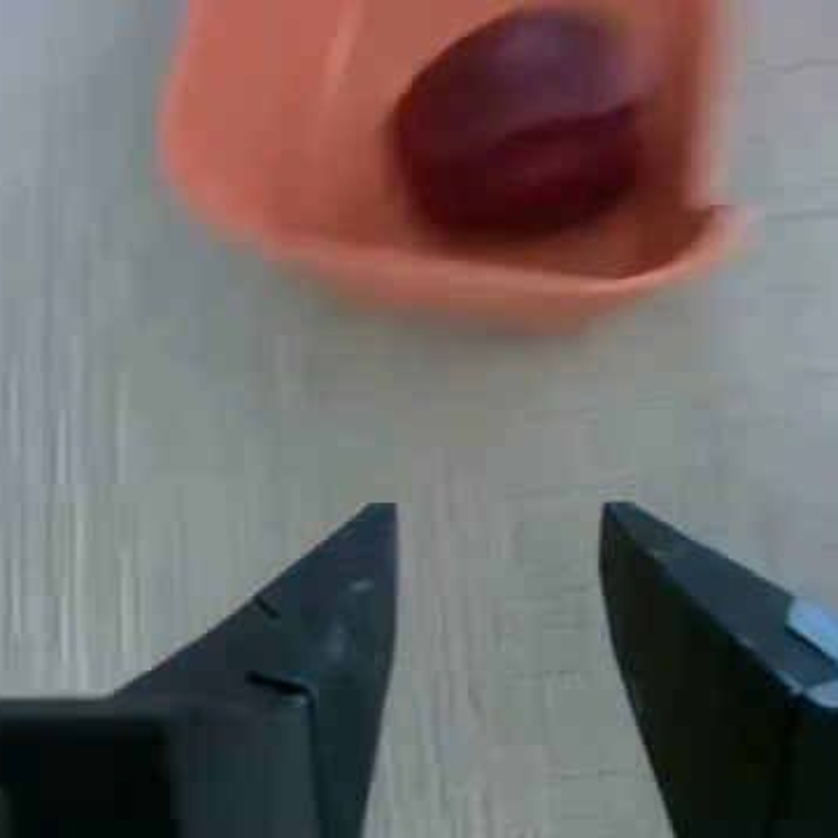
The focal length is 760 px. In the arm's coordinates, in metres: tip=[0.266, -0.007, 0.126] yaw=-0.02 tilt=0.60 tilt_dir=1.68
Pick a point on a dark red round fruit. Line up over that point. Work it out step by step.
Dark red round fruit: pixel (520, 117)
Where the gripper would land: (518, 571)
Gap right in the image ≈ 0.004 m
Gap up in the image ≈ 0.122 m
Image right, in the arm's axes = (cos(yaw), sin(yaw)) = (cos(-0.02), sin(-0.02)) = (1.000, -0.020)
Image up, in the arm's axes = (-sin(yaw), cos(yaw)) = (0.020, 1.000)
Move = gap right * image right + gap up * image up = 0.004 * (1.000, -0.020) + 0.122 * (0.020, 1.000) = (0.006, 0.122) m
New position = tip + move = (0.266, -0.007) + (0.006, 0.122) = (0.272, 0.115) m
Length of the move = sqrt(0.006^2 + 0.122^2) = 0.122 m
Lined up to begin with (within 0.02 m)? 0.122 >= 0.02, so no
